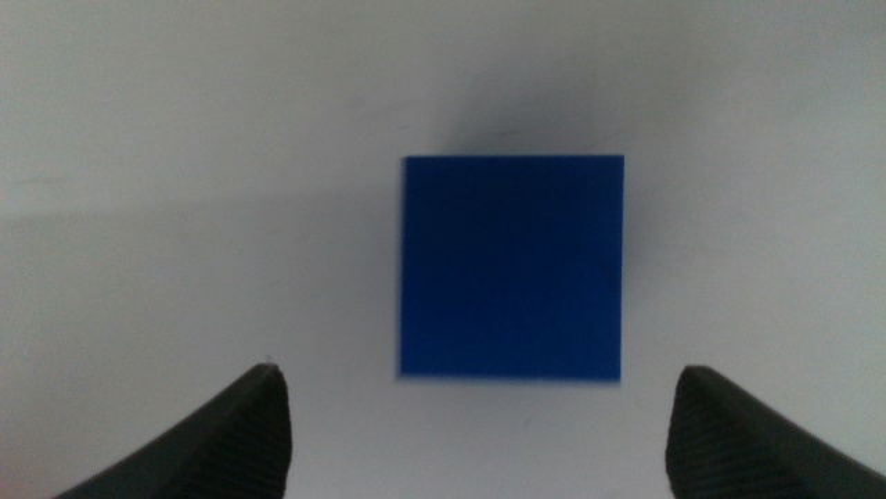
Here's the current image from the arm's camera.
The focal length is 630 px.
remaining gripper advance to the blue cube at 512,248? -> About 3.9 cm
